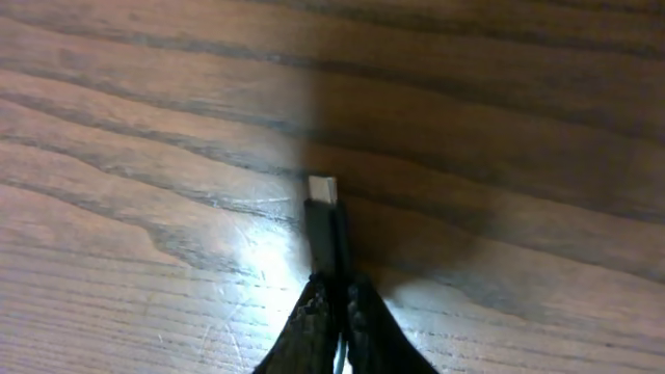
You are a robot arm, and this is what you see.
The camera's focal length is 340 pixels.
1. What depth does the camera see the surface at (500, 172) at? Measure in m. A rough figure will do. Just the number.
0.08
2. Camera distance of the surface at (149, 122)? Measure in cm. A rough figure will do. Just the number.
9
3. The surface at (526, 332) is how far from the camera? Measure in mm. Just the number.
92
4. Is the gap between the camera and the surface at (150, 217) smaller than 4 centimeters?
no
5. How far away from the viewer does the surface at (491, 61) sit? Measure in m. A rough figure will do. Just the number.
0.07
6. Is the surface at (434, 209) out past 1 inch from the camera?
yes
